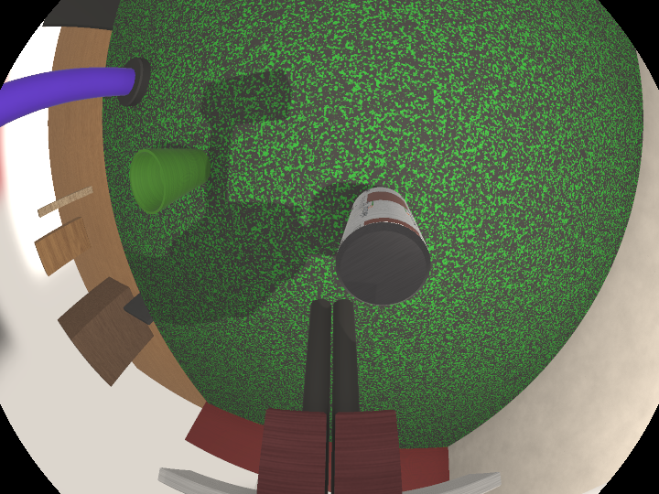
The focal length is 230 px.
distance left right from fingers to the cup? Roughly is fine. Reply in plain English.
Close to 17 cm to the left.
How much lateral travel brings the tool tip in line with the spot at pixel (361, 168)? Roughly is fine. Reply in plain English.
It's 3 cm to the right.
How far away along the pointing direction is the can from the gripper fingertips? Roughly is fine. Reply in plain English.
Roughly 4 cm.
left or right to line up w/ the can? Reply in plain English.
I'm going with right.
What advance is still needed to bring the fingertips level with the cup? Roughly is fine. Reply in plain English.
The cup: 13 cm.
